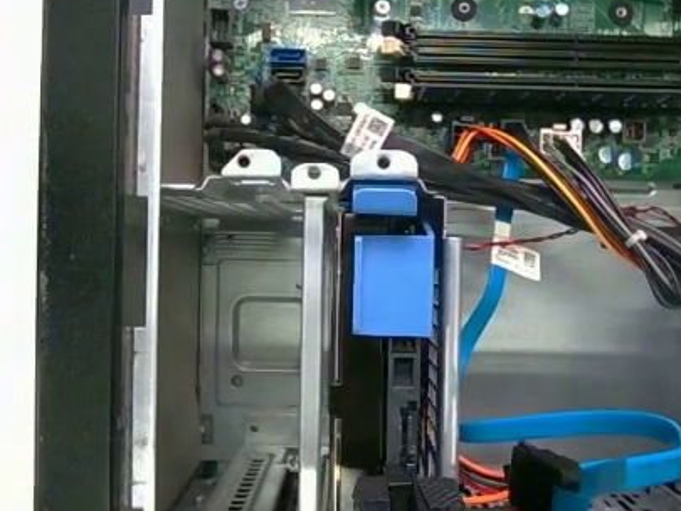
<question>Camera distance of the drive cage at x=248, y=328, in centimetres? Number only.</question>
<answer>32.6</answer>
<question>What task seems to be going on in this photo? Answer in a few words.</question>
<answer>Working inside a desktop computer</answer>
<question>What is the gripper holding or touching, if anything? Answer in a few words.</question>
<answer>Nothing; no gripper is visible</answer>
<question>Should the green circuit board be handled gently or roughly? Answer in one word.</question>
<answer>Gently</answer>
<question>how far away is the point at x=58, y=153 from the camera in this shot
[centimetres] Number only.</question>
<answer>15.8</answer>
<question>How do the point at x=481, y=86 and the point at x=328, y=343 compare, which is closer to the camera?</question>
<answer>point at x=328, y=343</answer>
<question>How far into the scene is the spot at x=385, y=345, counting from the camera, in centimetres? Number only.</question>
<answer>18.0</answer>
